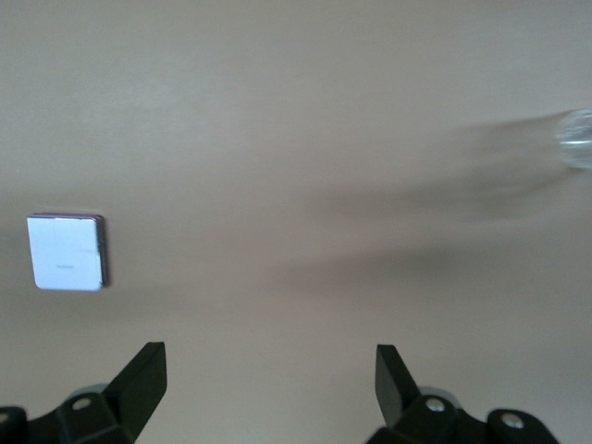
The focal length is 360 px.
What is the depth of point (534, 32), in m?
0.353
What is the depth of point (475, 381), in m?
0.441
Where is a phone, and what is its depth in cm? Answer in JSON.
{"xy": [67, 252], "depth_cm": 39.6}
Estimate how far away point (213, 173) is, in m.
0.390
